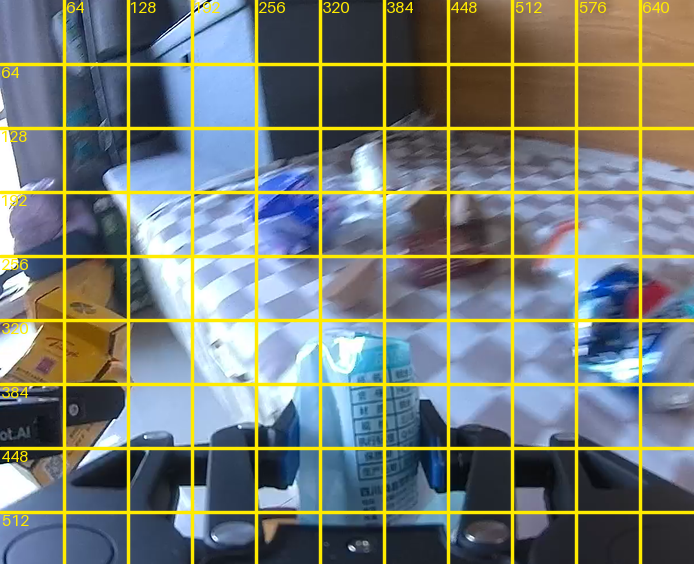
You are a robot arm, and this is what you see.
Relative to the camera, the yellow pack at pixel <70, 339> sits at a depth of 0.190m.
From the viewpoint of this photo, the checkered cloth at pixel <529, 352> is 0.272m away.
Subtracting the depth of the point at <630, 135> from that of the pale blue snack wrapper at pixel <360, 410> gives -0.426m.
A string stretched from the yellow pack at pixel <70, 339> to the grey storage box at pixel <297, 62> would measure 0.622m.
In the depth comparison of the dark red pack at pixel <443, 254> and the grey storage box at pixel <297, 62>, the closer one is the dark red pack.
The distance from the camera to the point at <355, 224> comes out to 0.497m.
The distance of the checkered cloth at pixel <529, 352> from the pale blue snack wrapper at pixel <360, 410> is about 0.205m.
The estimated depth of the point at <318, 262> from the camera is 0.420m.
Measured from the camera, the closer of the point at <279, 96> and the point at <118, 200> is the point at <279, 96>.
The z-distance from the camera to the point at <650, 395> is 0.196m.
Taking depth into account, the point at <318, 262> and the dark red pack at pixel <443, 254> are 0.124m apart.
